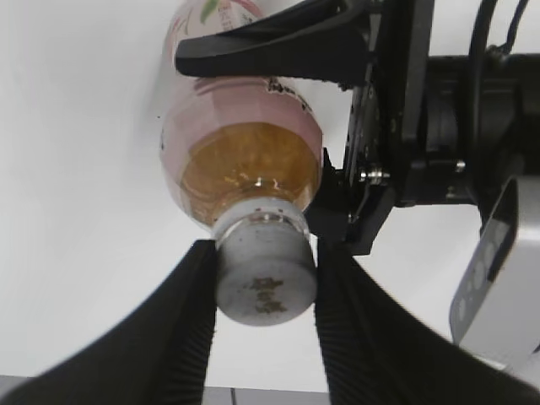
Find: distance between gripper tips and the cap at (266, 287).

0.014 metres

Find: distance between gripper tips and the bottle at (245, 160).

0.036 metres

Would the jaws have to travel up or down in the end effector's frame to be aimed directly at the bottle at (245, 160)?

up

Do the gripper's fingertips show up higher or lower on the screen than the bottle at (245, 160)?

lower

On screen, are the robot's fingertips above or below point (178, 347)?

above

